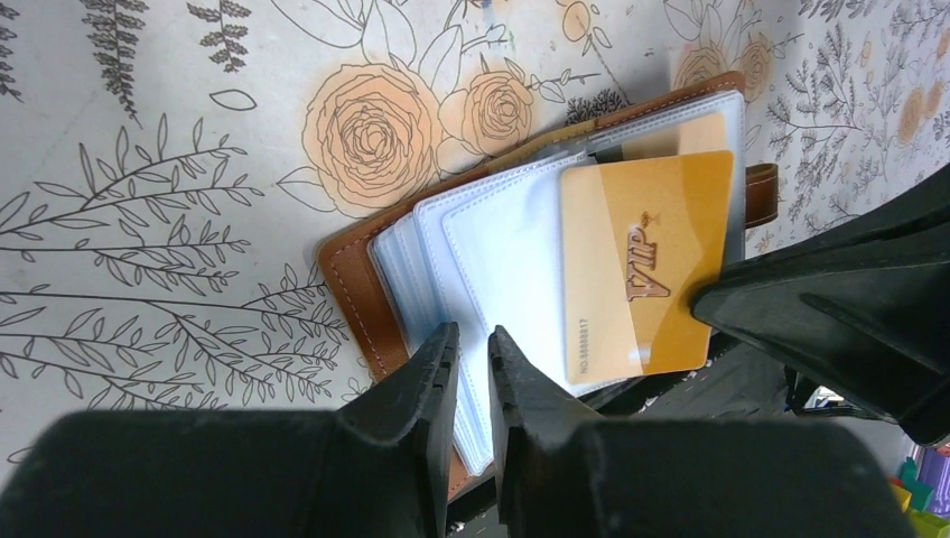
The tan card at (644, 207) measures five centimetres across.
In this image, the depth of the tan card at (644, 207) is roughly fifteen centimetres.
